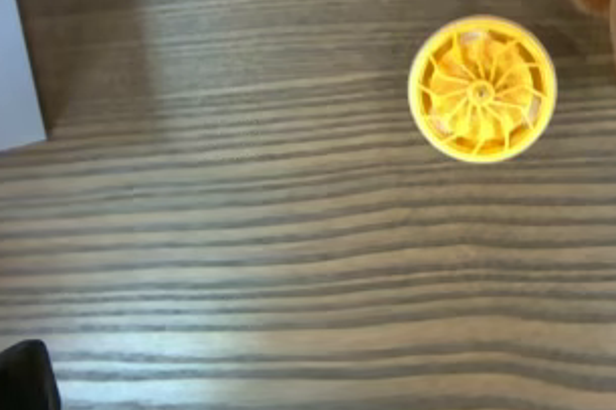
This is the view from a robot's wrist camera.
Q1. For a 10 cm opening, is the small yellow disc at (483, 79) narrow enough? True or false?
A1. true

